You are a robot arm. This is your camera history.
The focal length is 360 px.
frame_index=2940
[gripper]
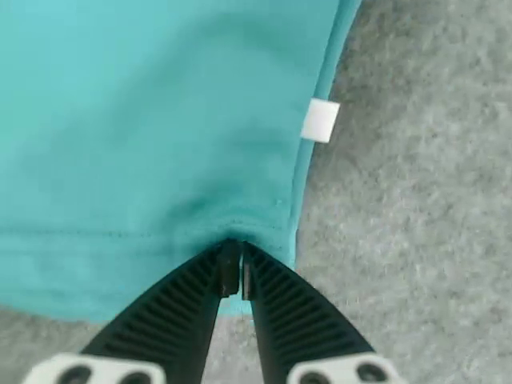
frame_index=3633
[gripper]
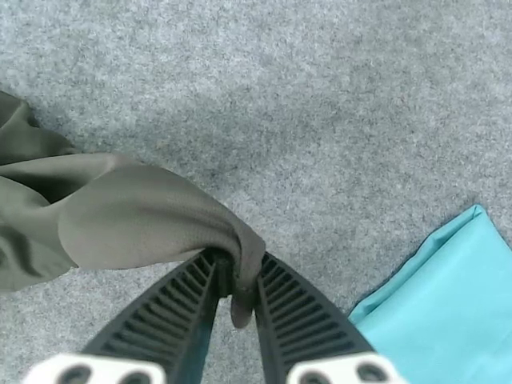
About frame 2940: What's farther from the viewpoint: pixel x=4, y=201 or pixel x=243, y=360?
pixel x=243, y=360
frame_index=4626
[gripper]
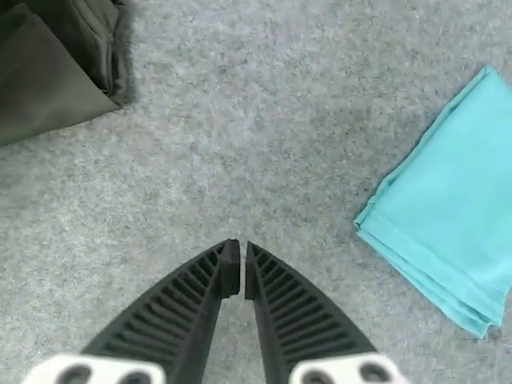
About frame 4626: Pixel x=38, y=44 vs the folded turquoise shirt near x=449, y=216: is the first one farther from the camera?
no
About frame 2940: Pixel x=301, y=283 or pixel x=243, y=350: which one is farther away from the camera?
pixel x=243, y=350
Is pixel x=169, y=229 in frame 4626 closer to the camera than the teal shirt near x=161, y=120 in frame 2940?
no
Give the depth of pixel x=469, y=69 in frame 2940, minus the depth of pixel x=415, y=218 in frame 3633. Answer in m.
-0.165 metres
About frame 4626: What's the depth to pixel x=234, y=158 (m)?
0.281 metres
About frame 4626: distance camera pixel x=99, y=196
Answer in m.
0.270 metres
